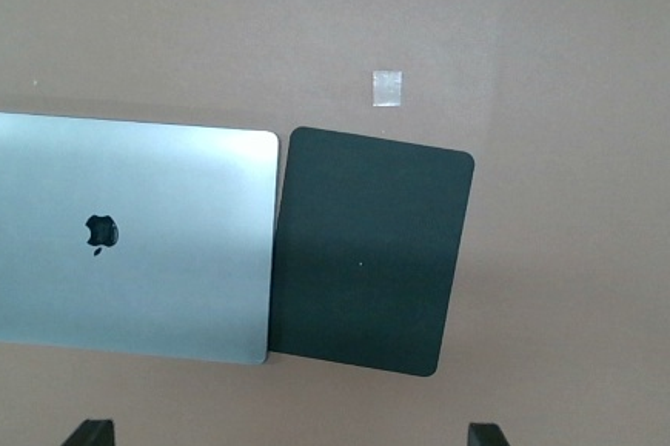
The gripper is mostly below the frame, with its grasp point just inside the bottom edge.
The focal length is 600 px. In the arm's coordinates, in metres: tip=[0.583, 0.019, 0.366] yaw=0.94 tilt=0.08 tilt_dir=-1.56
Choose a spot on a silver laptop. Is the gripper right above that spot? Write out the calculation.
Silver laptop: at (97, 234)
Spot straight below the gripper: (344, 224)
Gap right in the picture: about -0.222 m
Gap up in the picture: about -0.005 m
Picture right, in the arm's axes = (cos(yaw), sin(yaw)) = (cos(0.94), sin(0.94)) = (0.590, 0.808)
Picture up, in the arm's axes = (-sin(yaw), cos(yaw)) = (-0.808, 0.590)
Move = gap right * picture right + gap up * picture up = -0.222 * (0.590, 0.808) + (-0.005) * (-0.808, 0.590) = (-0.127, -0.182) m
Goal = tip + move = (0.583, 0.019) + (-0.127, -0.182) = (0.456, -0.163) m
Distance to move = sqrt((-0.127)^2 + (-0.182)^2) = 0.222 m
Lined up (within 0.02 m)? 0.222 >= 0.02, so no
